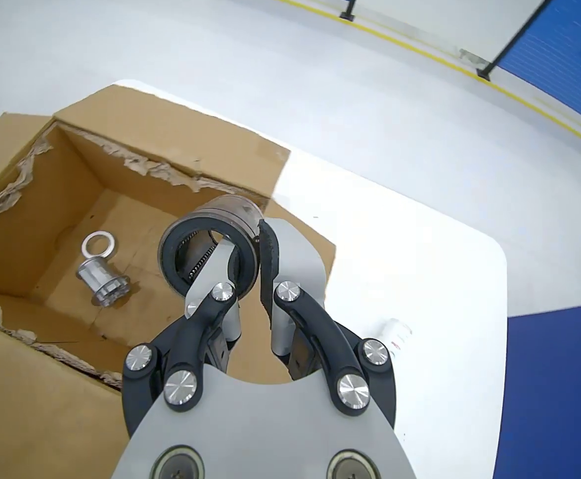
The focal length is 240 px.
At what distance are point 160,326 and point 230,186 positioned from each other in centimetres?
23.8

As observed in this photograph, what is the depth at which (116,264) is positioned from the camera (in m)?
0.362

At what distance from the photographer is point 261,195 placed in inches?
11.27

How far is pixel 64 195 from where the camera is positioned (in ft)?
1.053

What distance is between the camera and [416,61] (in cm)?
204.6

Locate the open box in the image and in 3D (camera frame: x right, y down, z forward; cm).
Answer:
(122, 190), at (-29.1, -8.3, 38.3)

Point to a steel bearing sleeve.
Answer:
[235, 210]

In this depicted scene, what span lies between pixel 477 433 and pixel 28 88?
95.46 inches

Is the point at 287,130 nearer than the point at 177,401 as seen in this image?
No

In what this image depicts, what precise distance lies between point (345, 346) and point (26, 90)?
7.152 feet

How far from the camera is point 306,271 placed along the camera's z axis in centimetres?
9.2

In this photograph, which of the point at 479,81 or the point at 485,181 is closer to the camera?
the point at 485,181

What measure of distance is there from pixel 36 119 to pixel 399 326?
1.946 ft

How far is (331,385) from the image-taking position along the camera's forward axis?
6.3cm

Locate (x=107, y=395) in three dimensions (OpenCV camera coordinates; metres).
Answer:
(-0.151, 0.129, 0.185)

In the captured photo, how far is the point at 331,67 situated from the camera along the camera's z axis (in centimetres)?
176.7

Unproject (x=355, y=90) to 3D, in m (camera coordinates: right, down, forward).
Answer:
(0.480, -1.112, 1.710)

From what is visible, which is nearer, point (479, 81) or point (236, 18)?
point (236, 18)

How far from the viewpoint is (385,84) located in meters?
1.810
